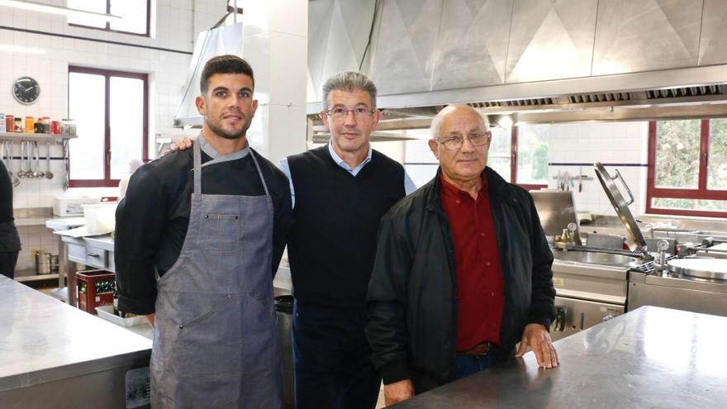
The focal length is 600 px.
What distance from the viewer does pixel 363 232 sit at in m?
2.14

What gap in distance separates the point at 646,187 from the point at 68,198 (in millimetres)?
7045

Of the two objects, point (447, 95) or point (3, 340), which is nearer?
point (3, 340)

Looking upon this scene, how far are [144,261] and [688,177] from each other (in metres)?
6.72

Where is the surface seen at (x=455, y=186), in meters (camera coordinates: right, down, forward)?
(0.29, -0.06, 1.90)

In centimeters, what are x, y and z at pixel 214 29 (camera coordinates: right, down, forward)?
(-137, -161, 555)

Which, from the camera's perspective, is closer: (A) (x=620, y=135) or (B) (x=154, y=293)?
(B) (x=154, y=293)

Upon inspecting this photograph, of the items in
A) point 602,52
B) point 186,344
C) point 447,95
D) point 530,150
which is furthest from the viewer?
point 530,150

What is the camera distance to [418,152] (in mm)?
9430

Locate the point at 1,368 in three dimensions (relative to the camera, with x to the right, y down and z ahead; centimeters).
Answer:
(-95, 43, 159)

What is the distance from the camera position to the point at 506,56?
401cm

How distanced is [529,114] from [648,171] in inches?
129

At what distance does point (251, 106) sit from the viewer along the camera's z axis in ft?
6.29

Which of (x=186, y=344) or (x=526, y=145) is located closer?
(x=186, y=344)

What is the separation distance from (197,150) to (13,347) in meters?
0.78

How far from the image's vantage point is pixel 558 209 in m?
4.42

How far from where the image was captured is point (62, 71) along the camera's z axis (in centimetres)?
784

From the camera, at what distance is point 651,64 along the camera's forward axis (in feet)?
11.2

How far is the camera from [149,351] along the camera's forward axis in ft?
6.01

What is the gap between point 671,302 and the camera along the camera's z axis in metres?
3.12

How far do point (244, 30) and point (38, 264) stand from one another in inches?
216

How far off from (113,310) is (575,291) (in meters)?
3.98

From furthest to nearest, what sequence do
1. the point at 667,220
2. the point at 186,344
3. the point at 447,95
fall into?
1. the point at 667,220
2. the point at 447,95
3. the point at 186,344
